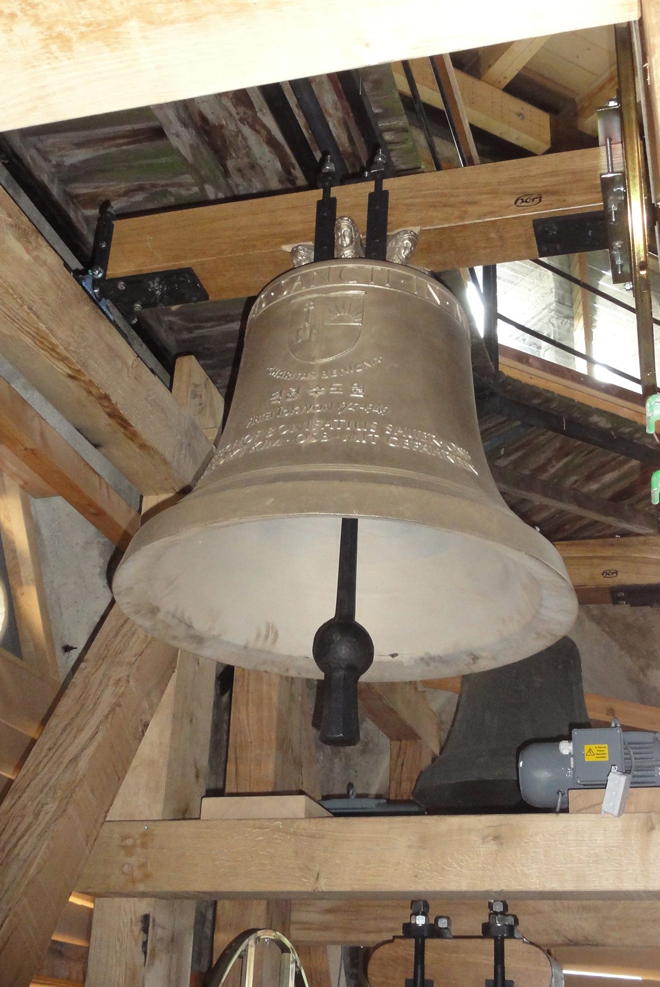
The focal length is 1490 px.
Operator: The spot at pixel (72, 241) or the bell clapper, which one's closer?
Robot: bell clapper
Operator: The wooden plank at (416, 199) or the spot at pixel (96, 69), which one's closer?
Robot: spot at pixel (96, 69)
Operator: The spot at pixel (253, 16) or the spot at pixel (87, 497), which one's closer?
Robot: spot at pixel (253, 16)
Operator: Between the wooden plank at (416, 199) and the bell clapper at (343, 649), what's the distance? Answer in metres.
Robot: 1.17
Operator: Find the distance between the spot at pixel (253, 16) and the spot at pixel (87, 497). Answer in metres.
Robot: 1.97
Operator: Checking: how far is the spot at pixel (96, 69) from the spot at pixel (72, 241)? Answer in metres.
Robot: 1.82
